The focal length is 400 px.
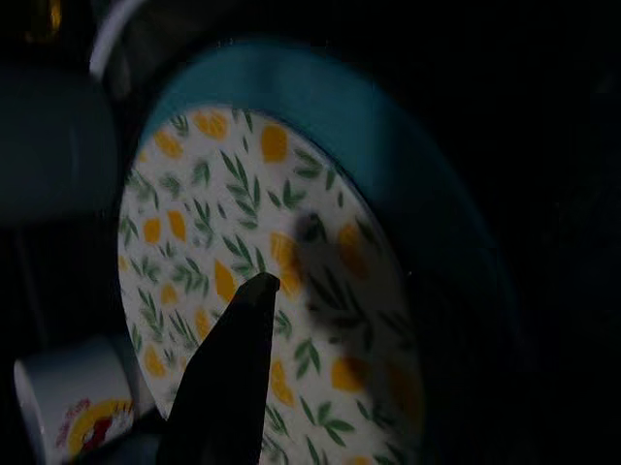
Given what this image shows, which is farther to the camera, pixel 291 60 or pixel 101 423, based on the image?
pixel 101 423

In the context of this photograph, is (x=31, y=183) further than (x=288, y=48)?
Yes

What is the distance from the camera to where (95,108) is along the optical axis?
266mm

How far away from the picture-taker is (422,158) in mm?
103

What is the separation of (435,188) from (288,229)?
0.190 feet

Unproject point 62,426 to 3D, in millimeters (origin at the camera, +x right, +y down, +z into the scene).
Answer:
(-172, 135, 269)

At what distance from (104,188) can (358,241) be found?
231mm

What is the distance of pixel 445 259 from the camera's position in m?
0.097

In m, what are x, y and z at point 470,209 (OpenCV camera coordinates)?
(0.039, -0.005, 0.095)

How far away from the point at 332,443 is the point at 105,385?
0.716 ft

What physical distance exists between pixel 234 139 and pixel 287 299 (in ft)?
0.206

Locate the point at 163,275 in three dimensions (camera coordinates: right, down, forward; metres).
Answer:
(-0.079, 0.024, 0.208)

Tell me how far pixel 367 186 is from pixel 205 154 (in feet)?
0.249

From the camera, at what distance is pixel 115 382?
29.2 centimetres

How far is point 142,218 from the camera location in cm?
20.7

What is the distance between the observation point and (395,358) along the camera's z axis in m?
0.120

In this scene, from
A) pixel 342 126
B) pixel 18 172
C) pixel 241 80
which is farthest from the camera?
pixel 18 172

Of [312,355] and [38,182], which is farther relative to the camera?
[38,182]

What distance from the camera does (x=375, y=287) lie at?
0.121 m

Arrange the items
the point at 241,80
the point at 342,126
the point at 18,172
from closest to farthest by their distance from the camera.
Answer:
the point at 342,126 < the point at 241,80 < the point at 18,172

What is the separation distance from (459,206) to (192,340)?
157 mm

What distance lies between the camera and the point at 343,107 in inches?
4.52

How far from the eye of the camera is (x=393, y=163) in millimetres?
108
